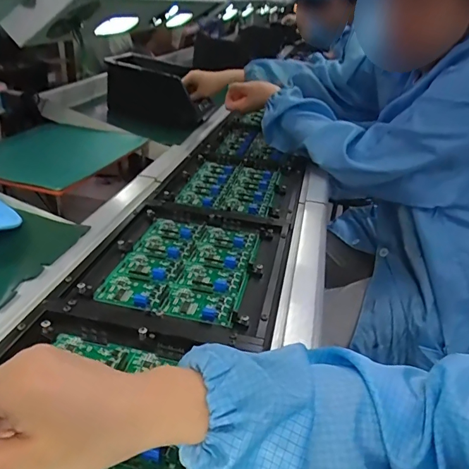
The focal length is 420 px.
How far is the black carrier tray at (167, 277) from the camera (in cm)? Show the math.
Opposite edges: (49, 300), (271, 333)
Physical size ≈ 28.1 cm
Size in pixels = sqrt((271 - 49)^2 + (333 - 300)^2) = 224 px
Depth = focal length * physical size / size in pixels = 420 * 28.1 / 224 = 52.7 cm
